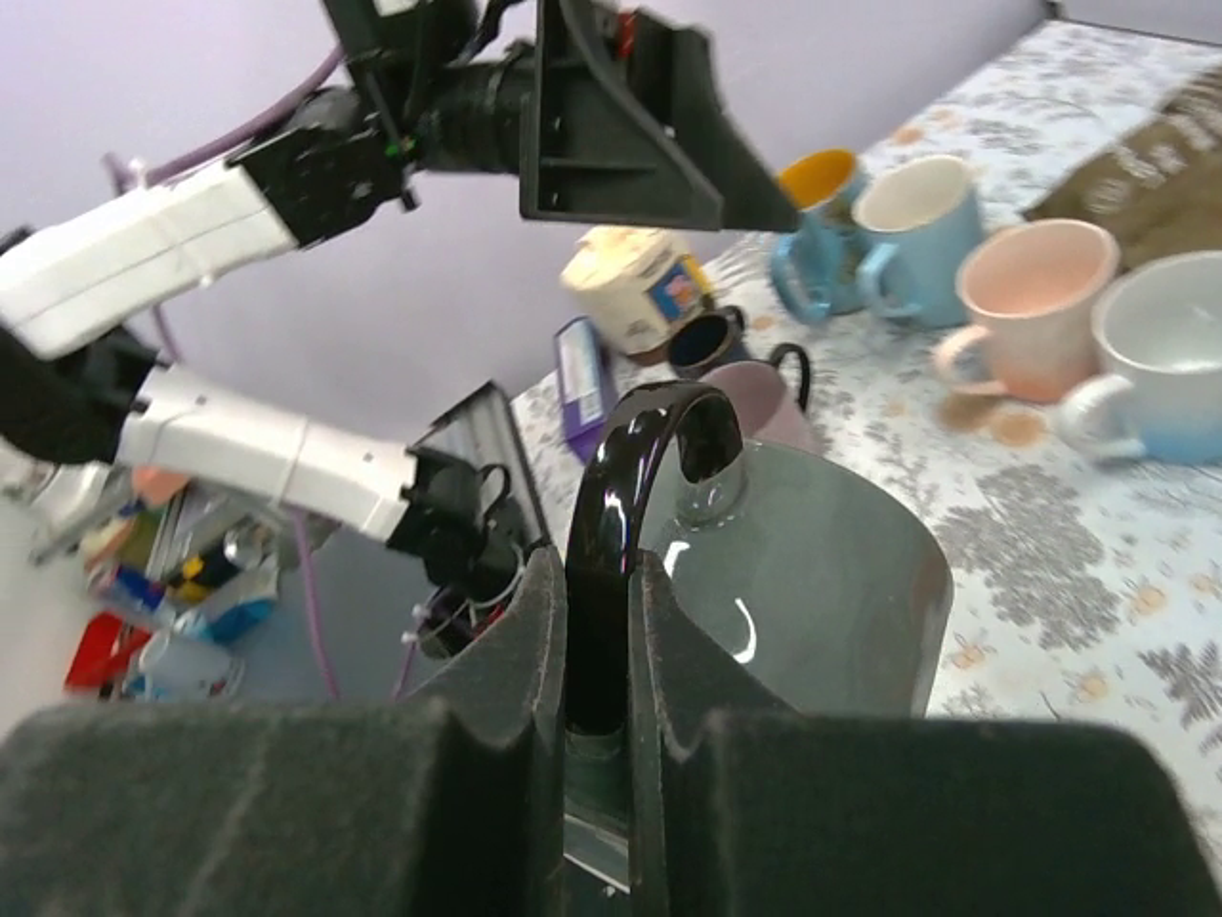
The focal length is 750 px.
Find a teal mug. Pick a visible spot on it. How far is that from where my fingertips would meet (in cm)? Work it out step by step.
Where the fingertips would meet: at (604, 563), depth: about 14.9 cm
Teal mug: at (940, 209), depth: about 54.9 cm
Ahead = object depth - fingertip depth = 54.9 - 14.9 = 40.0 cm
Right of the fingertips: about 24.4 cm
Down from the fingertips: about -20.9 cm
Straight-line distance = sqrt(ahead^2 + right^2 + down^2) = sqrt(40.0^2 + 24.4^2 + (-20.9)^2) = 51.3 cm
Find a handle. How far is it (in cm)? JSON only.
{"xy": [1089, 405], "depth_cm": 40.2}
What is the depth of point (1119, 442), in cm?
43.6
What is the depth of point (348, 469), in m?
0.555
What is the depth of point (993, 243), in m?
0.497
